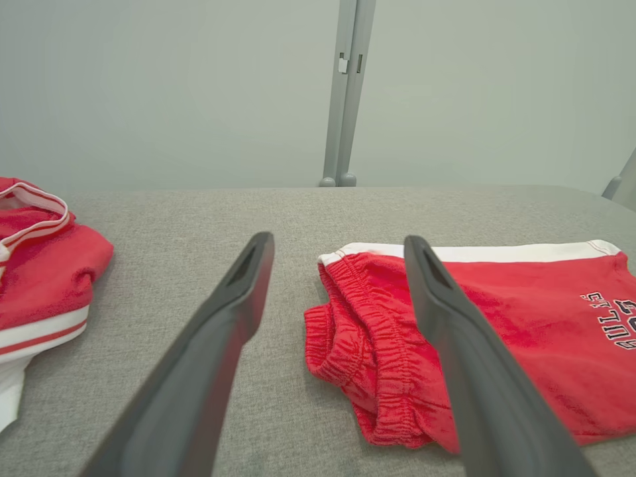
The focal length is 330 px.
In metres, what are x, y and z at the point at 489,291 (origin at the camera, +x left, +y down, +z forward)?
(-0.120, 0.037, 0.223)

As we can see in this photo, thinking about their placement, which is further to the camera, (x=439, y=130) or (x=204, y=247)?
(x=439, y=130)

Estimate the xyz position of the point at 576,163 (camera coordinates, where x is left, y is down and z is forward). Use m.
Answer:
(-0.739, -0.214, 0.888)

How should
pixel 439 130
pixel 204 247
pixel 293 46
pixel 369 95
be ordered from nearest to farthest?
pixel 204 247, pixel 293 46, pixel 369 95, pixel 439 130

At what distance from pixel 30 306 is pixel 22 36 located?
539 mm

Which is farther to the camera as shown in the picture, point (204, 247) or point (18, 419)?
point (204, 247)

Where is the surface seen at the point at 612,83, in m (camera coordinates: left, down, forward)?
(-0.741, -0.391, 0.756)

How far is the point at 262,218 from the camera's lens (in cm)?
32.7

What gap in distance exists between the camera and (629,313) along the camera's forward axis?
24.2 centimetres

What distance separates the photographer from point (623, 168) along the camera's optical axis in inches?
37.18

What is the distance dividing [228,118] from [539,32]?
0.673 metres

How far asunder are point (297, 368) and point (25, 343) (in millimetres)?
143

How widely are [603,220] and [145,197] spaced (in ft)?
1.913

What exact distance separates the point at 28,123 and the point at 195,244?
50.0 centimetres

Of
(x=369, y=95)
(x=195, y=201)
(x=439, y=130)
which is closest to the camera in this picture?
(x=195, y=201)

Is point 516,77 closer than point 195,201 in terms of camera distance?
No

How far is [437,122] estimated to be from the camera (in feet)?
2.337

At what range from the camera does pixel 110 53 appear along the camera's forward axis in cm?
50.1

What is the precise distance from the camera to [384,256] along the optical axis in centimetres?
22.6

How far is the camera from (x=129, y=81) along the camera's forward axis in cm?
52.9

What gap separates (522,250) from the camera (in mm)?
290

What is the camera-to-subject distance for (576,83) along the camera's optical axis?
2.410 ft

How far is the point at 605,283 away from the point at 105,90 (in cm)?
72.0
